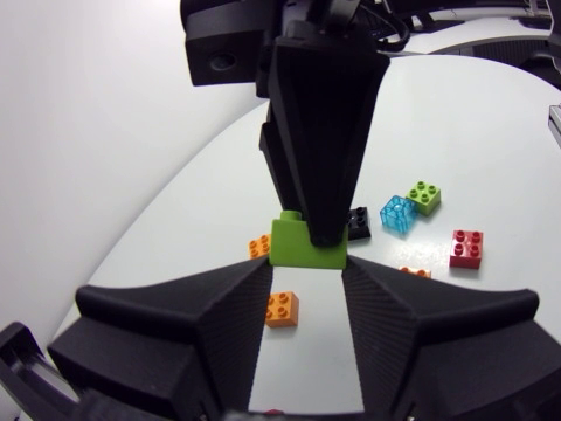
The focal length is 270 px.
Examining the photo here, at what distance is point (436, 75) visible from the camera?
0.523 meters

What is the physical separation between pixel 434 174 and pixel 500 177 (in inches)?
3.70

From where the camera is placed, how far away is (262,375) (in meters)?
0.220

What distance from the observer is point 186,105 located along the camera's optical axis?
74.2cm

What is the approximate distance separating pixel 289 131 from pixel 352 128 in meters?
0.025

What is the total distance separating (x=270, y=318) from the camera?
244mm

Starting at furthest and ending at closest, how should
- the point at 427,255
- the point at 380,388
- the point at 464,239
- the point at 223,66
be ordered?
the point at 427,255 → the point at 464,239 → the point at 223,66 → the point at 380,388

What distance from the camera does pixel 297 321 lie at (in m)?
0.251

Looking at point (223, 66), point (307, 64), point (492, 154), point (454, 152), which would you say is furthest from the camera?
point (454, 152)

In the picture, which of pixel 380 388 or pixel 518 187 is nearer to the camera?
pixel 380 388

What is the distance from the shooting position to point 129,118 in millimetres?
596

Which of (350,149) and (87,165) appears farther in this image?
(87,165)

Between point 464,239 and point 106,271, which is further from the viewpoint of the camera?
point 106,271

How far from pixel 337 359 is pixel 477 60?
0.801m

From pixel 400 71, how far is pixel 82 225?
0.939 m

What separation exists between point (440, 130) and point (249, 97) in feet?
2.536

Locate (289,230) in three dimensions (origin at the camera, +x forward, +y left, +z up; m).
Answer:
(0.111, -0.004, -0.009)

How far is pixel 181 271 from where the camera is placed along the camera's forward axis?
388mm

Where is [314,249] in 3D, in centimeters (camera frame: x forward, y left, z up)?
(10.9, -1.4, -1.6)

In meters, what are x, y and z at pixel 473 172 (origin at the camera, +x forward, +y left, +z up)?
(0.273, -0.247, 0.045)

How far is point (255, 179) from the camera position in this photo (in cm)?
49.4

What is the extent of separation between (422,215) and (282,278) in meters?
0.176

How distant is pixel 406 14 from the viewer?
81.6 cm
